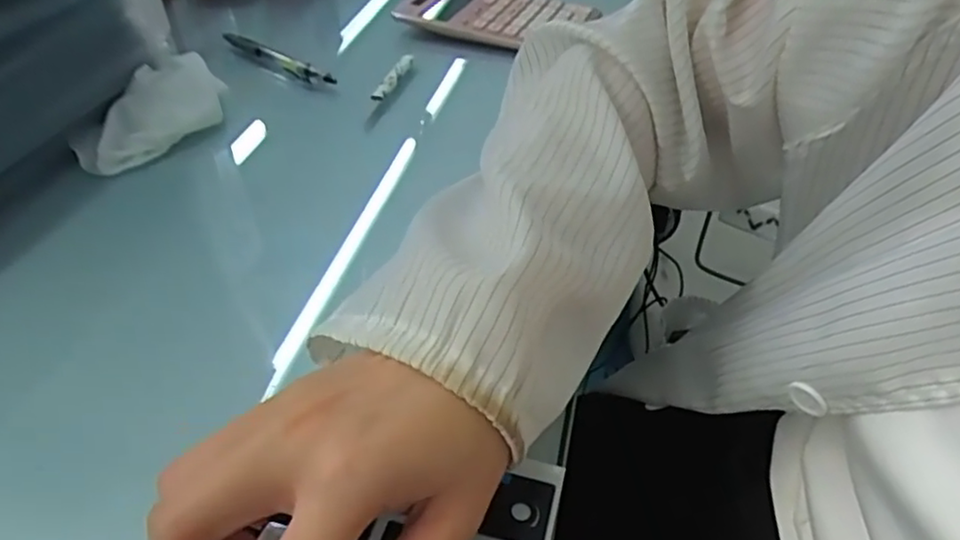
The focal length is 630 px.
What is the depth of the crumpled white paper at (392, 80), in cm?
52.3
